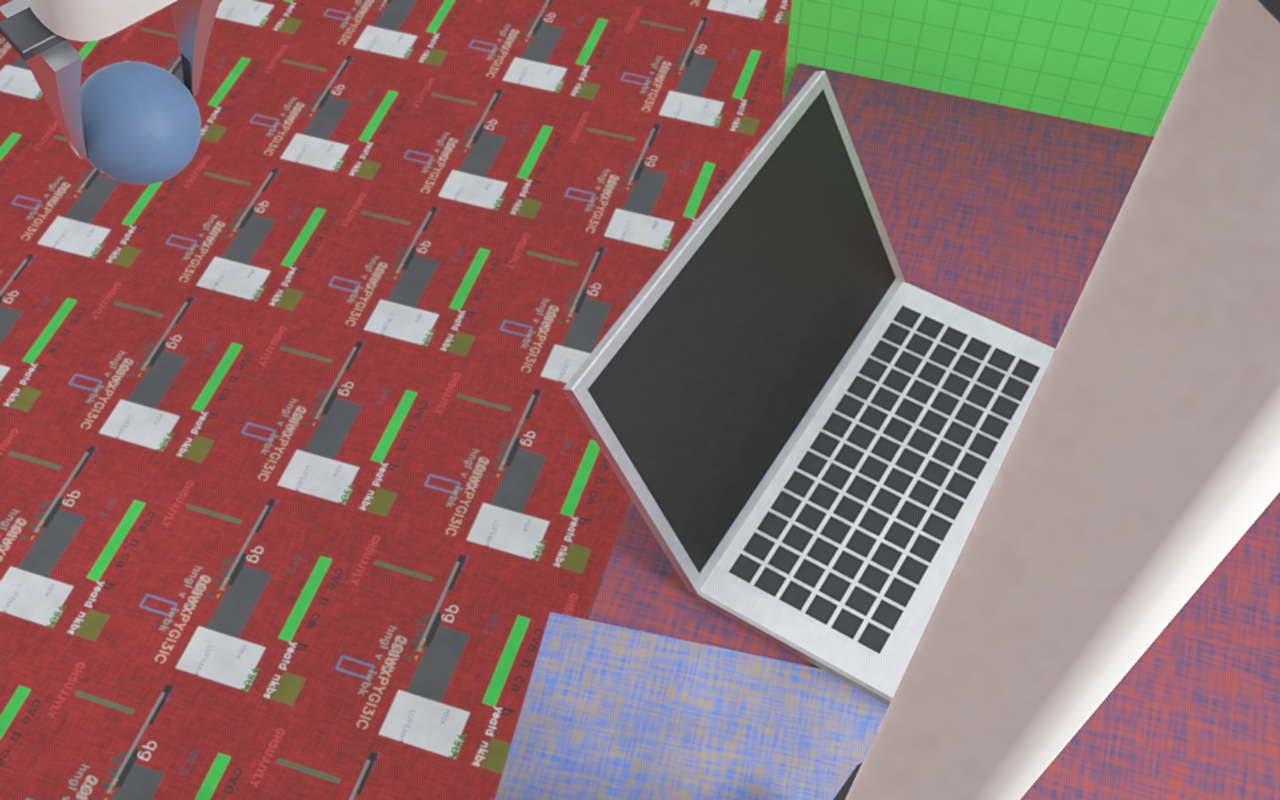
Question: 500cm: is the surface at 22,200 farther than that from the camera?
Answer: no

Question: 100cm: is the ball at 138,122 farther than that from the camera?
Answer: no

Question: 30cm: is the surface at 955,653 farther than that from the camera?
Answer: yes

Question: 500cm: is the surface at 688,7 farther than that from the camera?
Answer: no

